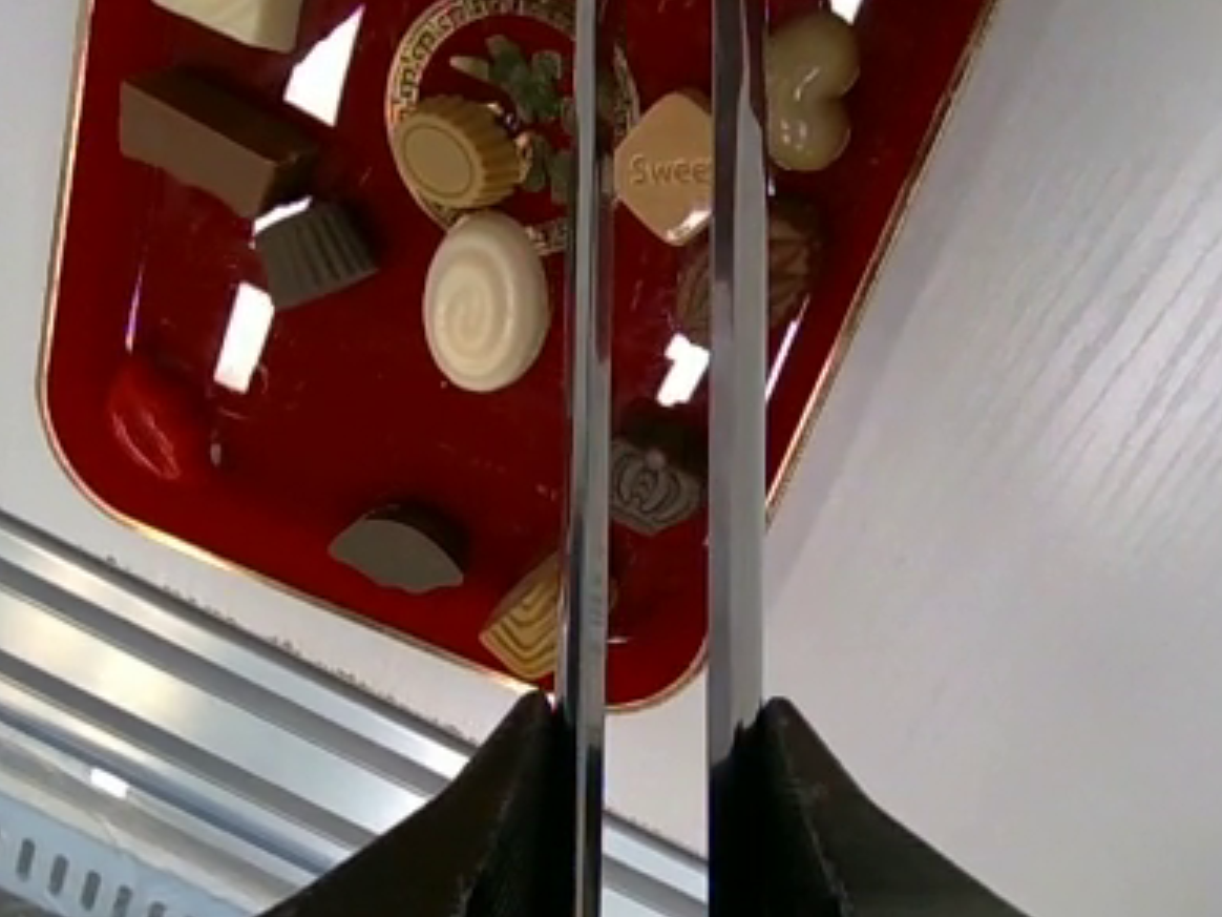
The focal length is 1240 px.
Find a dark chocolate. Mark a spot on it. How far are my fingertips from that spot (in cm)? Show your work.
Where the fingertips would meet: pixel (658, 718), depth ≈ 14.9 cm
Dark chocolate: pixel (184, 127), depth ≈ 24.7 cm
Forward = object depth − fingertip depth = 24.7 − 14.9 = 9.8 cm
Right of the fingertips ≈ -9.8 cm
Down from the fingertips ≈ -10.7 cm
Straight-line distance = √(forward² + right² + down²) = √(9.8² + (-9.8)² + (-10.7)²) = 17.5 cm
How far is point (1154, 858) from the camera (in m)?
0.310
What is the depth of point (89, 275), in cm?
27.3
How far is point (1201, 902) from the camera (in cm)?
31.3
